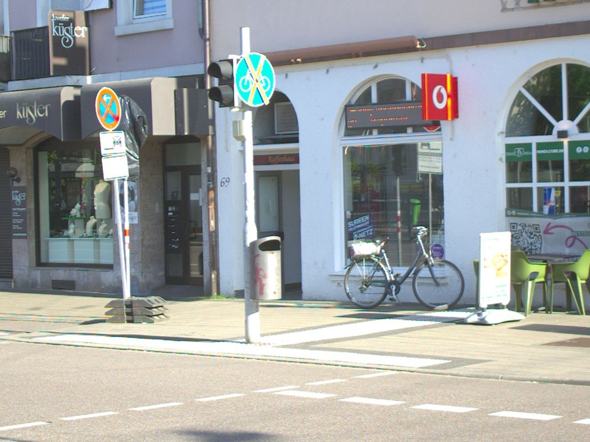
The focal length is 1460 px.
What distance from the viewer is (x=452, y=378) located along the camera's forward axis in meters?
12.8

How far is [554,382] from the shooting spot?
12652mm

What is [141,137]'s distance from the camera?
21.0 m

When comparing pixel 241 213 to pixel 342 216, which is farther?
pixel 241 213

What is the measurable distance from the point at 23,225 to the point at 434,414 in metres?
18.8

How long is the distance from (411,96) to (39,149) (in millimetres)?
8835

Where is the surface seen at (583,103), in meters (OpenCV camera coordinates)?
(3.92, -1.58, 19.98)

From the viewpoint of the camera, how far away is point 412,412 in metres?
10.7

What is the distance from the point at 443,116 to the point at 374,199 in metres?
2.93

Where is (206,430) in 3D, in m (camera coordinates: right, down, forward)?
(-0.61, 1.43, 10.01)

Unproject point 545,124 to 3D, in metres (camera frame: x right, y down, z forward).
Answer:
(3.66, -1.39, 21.44)

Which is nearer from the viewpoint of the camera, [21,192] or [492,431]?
[492,431]

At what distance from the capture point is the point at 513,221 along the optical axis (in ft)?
68.0

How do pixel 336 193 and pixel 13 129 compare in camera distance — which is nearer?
pixel 336 193

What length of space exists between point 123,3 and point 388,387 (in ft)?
49.5

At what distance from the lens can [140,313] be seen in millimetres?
20535

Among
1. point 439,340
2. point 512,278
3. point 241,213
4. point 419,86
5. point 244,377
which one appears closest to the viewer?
point 244,377

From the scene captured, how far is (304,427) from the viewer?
32.6 feet

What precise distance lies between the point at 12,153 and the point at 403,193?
8387 millimetres

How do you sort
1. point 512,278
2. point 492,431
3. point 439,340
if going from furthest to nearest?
1. point 512,278
2. point 439,340
3. point 492,431

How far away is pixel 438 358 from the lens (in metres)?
14.2

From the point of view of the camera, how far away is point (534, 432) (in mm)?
9713

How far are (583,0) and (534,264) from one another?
362 centimetres
